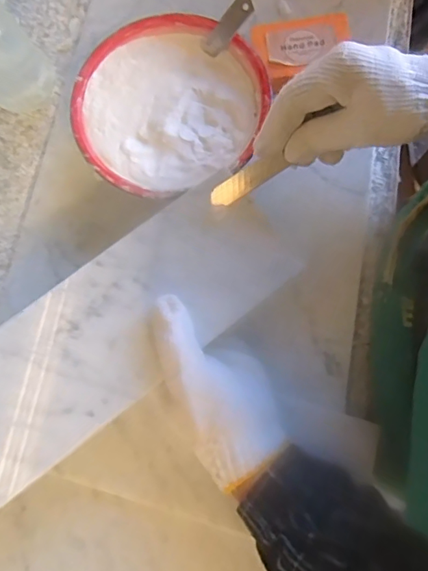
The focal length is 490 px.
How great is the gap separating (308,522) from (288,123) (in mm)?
256

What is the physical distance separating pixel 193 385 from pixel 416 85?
24.8cm

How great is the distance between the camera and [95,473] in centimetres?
42.7

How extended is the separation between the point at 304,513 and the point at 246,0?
0.374m

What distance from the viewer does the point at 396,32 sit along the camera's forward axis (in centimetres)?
44.2

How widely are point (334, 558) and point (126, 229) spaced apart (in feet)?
0.946

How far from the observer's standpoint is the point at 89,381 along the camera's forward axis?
0.375 meters

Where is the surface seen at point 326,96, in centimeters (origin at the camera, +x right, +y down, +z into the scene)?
(7.6, -12.8, 30.7)

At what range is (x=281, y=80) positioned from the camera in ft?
1.339

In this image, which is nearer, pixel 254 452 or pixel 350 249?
pixel 254 452

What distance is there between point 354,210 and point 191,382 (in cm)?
20.6

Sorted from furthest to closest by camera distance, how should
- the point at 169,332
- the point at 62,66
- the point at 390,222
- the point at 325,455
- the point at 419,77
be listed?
1. the point at 62,66
2. the point at 390,222
3. the point at 325,455
4. the point at 169,332
5. the point at 419,77

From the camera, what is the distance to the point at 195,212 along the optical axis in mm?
378

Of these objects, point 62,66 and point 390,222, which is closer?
point 390,222

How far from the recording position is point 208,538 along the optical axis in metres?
0.415

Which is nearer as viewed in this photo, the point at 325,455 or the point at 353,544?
the point at 353,544

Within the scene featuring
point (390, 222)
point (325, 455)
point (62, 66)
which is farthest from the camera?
point (62, 66)

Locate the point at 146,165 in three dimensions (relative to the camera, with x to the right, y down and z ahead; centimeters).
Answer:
(-5.5, -10.2, 40.4)

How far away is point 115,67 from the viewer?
0.414 metres

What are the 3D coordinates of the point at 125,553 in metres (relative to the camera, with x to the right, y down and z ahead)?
(-0.064, 0.196, 0.426)

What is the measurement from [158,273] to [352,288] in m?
0.167

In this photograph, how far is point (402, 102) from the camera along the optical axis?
295 millimetres

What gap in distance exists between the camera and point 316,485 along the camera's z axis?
0.347m
